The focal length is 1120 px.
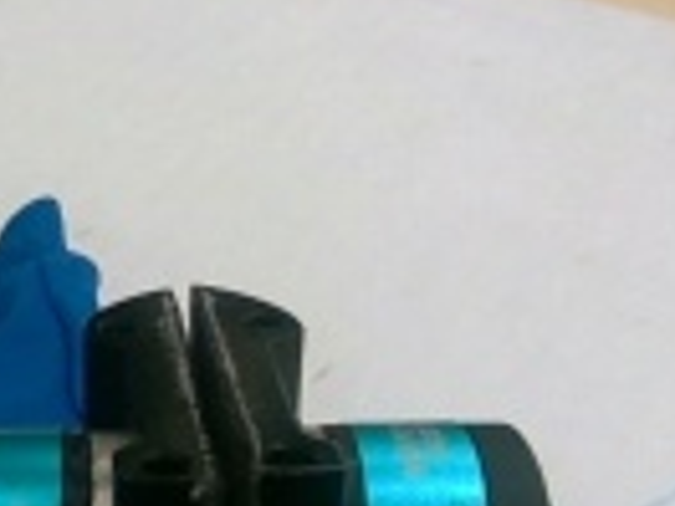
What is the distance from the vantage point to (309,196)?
30.1 cm

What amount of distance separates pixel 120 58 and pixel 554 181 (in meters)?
0.135

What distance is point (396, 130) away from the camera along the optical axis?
32.7 cm

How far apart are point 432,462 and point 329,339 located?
6.73 inches

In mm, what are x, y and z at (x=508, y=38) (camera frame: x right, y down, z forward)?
(49, -64, 369)

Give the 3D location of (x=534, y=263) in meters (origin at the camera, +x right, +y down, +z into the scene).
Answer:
(0.045, 0.003, 0.285)

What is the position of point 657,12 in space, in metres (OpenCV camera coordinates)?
(0.094, -0.072, 0.385)

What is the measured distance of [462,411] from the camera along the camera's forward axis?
0.245m

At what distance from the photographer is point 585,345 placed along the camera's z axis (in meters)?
0.264

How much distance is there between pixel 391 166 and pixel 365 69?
0.050 metres

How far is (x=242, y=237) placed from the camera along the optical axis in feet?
0.937

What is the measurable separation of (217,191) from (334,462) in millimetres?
223

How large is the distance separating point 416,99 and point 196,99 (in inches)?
2.47

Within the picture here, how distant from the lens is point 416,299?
272mm

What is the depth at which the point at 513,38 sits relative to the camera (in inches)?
14.52

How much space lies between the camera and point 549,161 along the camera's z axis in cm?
31.9

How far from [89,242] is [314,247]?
5.6 centimetres

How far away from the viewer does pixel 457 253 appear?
286 millimetres
